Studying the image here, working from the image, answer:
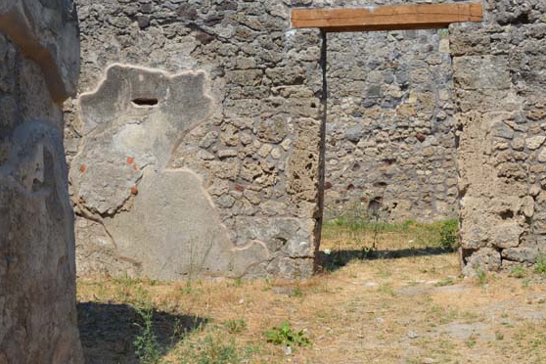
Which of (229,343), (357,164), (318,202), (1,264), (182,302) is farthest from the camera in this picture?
(357,164)

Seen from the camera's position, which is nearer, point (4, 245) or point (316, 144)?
point (4, 245)

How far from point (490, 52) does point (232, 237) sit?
2.70 meters

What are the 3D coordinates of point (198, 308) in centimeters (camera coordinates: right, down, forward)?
(-52, 89, 591)

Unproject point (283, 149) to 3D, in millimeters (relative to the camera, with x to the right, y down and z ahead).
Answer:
(90, -282, 7190)

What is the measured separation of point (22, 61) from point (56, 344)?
1.22 m

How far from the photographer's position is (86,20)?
743cm

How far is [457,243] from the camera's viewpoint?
9.07 meters

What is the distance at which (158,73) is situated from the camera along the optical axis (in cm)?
732

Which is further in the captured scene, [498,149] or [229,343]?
[498,149]

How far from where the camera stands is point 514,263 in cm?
699

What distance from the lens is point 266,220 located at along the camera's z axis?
23.6 feet

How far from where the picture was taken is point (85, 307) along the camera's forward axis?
5.84m

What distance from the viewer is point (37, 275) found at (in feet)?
11.4

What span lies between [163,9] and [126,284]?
2.39 meters

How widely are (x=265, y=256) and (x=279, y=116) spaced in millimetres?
1203

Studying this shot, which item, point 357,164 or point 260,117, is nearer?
point 260,117

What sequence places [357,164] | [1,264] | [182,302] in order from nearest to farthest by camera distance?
[1,264] → [182,302] → [357,164]

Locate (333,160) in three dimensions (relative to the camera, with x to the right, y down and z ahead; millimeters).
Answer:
(849, -297, 11761)

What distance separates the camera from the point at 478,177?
7.05 metres

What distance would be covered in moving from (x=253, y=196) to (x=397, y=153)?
15.5 ft

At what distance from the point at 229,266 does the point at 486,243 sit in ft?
7.20

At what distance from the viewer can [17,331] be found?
130 inches
